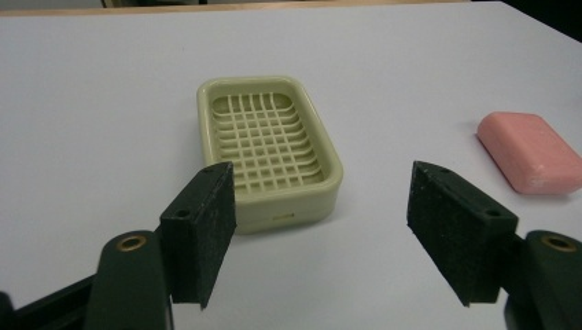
### Hit the pink soap bar at x=538, y=161 from its right side, as seen in the image: would it move toward the picture's middle?
Yes.

### Imagine wiping the image blank with a sideways stroke beginning at the left border. Does the pink soap bar at x=538, y=161 vanish ahead of the centre point?
No.

